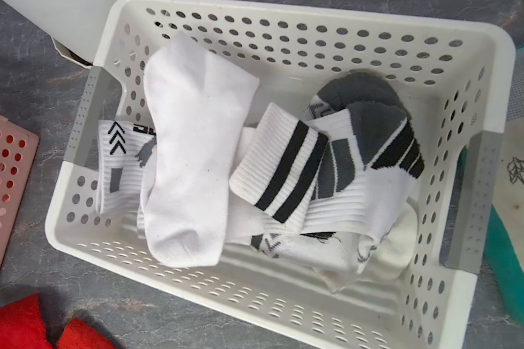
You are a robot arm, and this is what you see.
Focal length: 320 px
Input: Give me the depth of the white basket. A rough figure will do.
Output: Roughly 24 centimeters from the viewpoint.
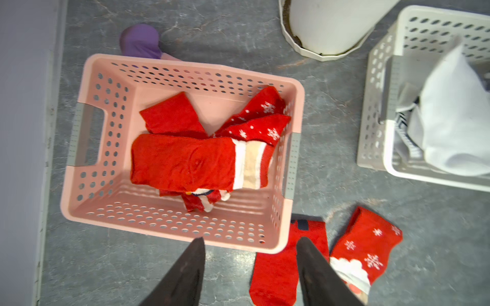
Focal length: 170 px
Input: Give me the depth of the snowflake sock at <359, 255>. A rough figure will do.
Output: Roughly 28 centimeters from the viewpoint.
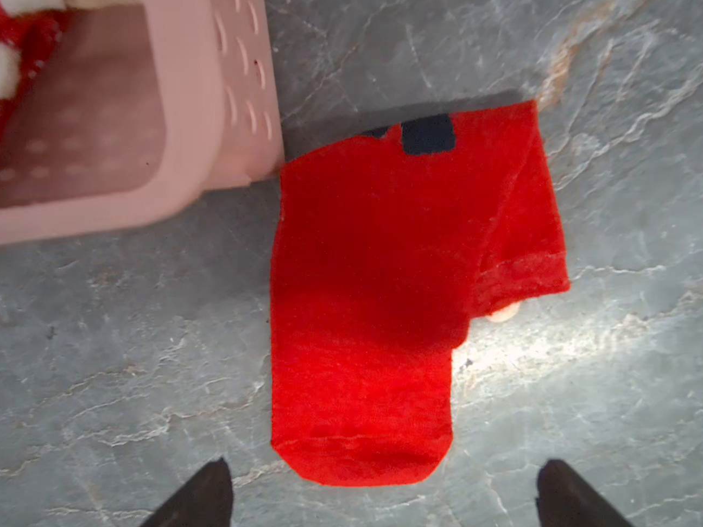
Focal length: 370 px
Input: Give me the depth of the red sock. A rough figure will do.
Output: Roughly 13 centimeters from the viewpoint.
